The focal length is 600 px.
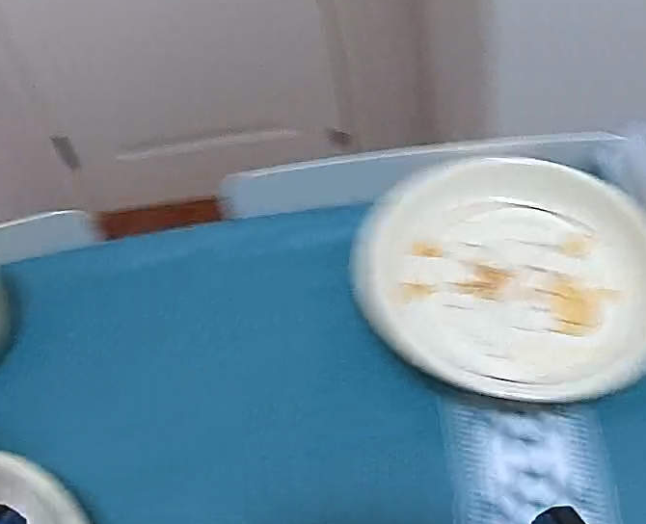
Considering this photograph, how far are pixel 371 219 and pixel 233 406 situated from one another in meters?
0.160

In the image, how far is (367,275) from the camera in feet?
1.101

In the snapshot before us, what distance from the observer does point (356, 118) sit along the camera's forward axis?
1440 millimetres

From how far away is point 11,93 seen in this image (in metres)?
1.324

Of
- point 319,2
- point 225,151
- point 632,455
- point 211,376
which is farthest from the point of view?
point 225,151

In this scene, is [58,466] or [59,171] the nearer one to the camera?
[58,466]

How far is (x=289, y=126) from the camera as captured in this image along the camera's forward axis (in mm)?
1457

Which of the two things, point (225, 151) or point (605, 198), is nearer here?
point (605, 198)

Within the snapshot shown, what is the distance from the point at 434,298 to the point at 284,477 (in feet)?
0.432

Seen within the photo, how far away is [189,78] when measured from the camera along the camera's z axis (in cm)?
135.0

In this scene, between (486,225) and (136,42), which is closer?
(486,225)

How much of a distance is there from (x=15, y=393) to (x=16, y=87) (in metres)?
1.247

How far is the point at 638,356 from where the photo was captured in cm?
27.5

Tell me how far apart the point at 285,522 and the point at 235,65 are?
1.223 metres

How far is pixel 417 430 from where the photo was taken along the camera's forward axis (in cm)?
29.3

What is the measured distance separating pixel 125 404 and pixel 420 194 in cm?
22.3

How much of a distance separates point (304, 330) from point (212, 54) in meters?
1.117

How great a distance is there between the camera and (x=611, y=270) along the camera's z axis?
1.055 ft

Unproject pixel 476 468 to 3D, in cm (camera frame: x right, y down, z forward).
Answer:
(7.8, 10.0, 27.3)

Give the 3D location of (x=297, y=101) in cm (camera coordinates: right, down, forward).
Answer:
(-5.7, -39.2, 140.7)

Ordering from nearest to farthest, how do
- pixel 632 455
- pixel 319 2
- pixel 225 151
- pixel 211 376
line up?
1. pixel 632 455
2. pixel 211 376
3. pixel 319 2
4. pixel 225 151

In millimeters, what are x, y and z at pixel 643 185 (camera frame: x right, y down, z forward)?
(205, -55, 339)

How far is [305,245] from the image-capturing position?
39.4 cm
